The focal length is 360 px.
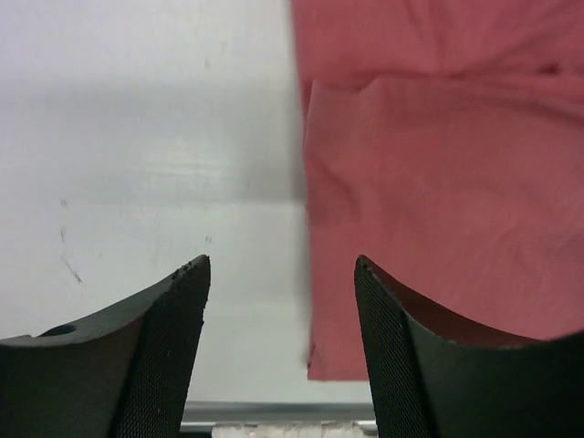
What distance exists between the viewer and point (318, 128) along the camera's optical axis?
195 mm

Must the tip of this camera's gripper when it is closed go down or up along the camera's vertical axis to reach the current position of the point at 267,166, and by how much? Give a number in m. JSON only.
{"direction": "up", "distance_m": 0.058}

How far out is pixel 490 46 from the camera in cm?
17.7

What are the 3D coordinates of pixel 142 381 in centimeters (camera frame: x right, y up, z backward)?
(-3.8, -3.9, -8.5)

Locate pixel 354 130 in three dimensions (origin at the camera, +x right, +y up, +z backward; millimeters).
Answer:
(31, 50, -193)

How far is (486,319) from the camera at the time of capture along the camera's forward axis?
0.25 metres

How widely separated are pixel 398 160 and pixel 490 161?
5.5 centimetres

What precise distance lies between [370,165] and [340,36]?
7.0 centimetres

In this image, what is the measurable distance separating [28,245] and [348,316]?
217 mm

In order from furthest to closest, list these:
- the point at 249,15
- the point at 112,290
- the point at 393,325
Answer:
the point at 112,290 → the point at 249,15 → the point at 393,325

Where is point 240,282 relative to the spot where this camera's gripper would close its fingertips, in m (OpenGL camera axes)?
(-0.032, -0.017, -0.098)

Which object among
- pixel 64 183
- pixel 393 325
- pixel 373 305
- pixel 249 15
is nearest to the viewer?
pixel 393 325

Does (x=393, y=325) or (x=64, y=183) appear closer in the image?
(x=393, y=325)

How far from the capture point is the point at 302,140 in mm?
210

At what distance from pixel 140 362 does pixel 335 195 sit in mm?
148

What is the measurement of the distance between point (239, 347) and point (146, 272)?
0.290ft

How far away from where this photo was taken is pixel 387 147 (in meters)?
0.20

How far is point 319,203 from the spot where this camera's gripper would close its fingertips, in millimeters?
77

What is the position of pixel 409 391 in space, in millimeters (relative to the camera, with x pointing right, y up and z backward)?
(25, -39, -80)

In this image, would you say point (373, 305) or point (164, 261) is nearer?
point (373, 305)

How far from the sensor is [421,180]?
209 mm

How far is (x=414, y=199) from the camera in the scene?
0.698 feet

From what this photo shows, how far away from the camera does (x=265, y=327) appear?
261 mm

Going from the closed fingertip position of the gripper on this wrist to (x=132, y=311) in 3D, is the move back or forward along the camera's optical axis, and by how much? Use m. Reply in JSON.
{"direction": "back", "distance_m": 0.059}

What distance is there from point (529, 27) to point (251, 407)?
0.32m

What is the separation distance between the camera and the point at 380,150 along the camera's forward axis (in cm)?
20.1

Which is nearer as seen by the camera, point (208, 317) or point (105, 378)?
point (105, 378)
